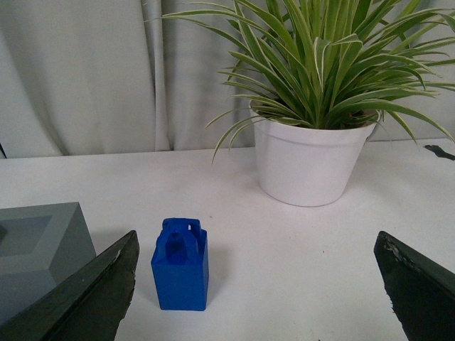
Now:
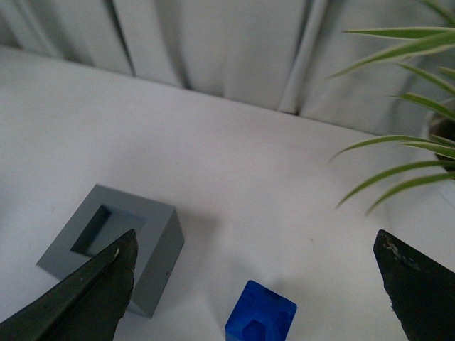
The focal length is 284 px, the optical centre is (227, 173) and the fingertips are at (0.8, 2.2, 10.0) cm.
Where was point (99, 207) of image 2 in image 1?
out of view
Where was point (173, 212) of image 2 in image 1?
[78, 208]
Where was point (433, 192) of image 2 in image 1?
[269, 139]
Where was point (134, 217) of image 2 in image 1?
[37, 221]
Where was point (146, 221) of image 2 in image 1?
[51, 218]
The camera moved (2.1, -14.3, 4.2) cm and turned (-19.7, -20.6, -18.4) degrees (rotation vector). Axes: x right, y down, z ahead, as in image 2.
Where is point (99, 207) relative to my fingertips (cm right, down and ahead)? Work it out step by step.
Match in image 1: out of view, so can't triangulate
Depth ≈ 27.3 cm
Right of the camera ≈ -12.5 cm
Down from the camera ≈ 3.2 cm
From the fingertips = (right, down, depth) - fingertips = (-12.5, 3.2, 27.3) - (0.8, 2.2, 10.0) = (-13.3, 1.0, 17.3) cm
Between the fingers? no
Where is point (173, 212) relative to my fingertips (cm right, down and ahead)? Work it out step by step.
Match in image 1: (78, 208)
Lens distortion: small
Without the rotation = (78, 208) rotated by (19.7, 20.6, 18.4) degrees = (200, 81)
Disparity in y = 81 - 212 = -131 px
Pixels from centre = 81 - 173 = -92 px
Depth = (focal length × move down - pixels from centre × move ahead) / disparity = (284 × (-14.3) - (-92) × 4.2) / (-131) = (-4061.2 - (-386.4)) / (-131) = -3674.8 / (-131) = 28.1 cm
Right of the camera = (x - centre x) × depth / focal length = (173 - 227) × 28.1 / 284 = -5.3 cm
Down from the camera = (y - centre y) × depth / focal length = (212 - 173) × 28.1 / 284 = 3.9 cm
From the fingertips = (right, down, depth) - fingertips = (-5.3, 3.9, 28.1) - (0.8, 2.2, 10.0) = (-6.1, 1.7, 18.1) cm
Between the fingers? no
